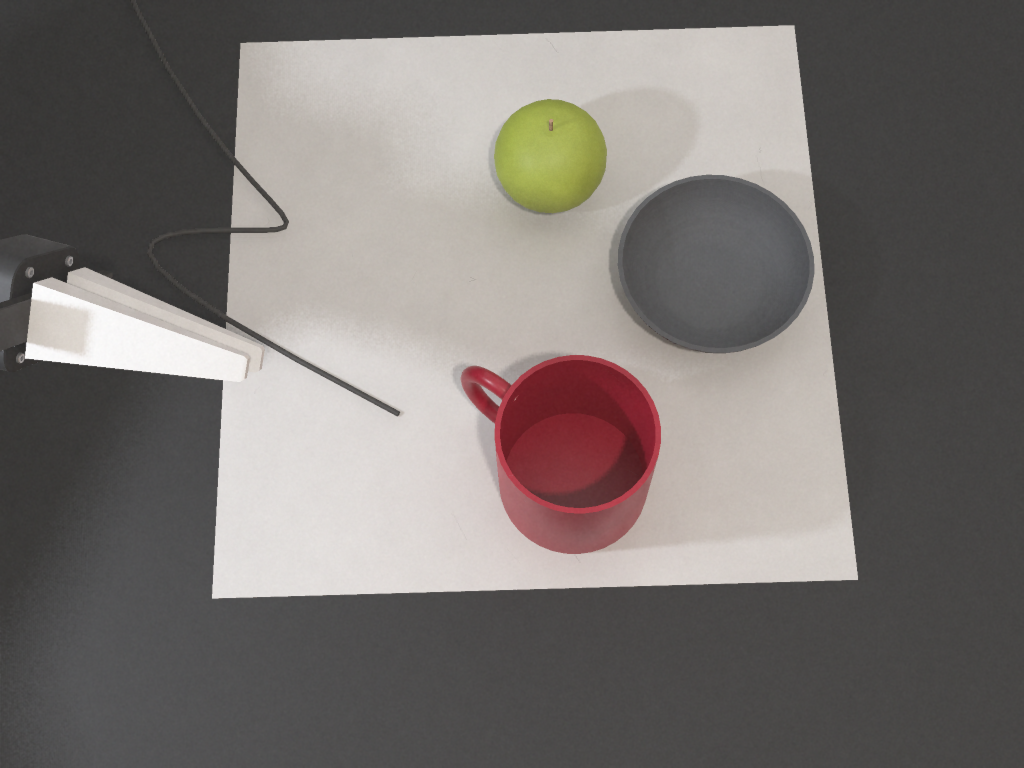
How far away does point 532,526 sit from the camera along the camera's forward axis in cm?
77.3

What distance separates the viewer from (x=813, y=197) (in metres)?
0.88

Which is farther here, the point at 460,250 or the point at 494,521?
the point at 460,250

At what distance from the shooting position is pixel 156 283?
34.28 inches

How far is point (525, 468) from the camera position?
81.9cm

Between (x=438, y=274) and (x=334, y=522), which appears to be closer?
(x=334, y=522)

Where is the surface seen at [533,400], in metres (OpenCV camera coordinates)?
(0.013, 0.010, 0.786)

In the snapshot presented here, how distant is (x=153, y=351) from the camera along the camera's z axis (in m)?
0.60

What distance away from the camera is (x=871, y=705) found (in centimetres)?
77.2

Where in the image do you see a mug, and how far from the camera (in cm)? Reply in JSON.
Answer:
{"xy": [571, 449], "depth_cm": 82.3}

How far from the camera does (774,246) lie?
85.8cm

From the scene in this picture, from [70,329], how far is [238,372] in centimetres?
7.7

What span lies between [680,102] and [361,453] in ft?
1.05

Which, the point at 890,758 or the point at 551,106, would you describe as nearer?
the point at 890,758

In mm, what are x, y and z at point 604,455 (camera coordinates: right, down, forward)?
(56, 43, 821)

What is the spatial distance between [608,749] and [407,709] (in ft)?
0.38

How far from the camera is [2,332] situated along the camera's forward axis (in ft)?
1.90

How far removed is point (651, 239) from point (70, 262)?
37.6 cm
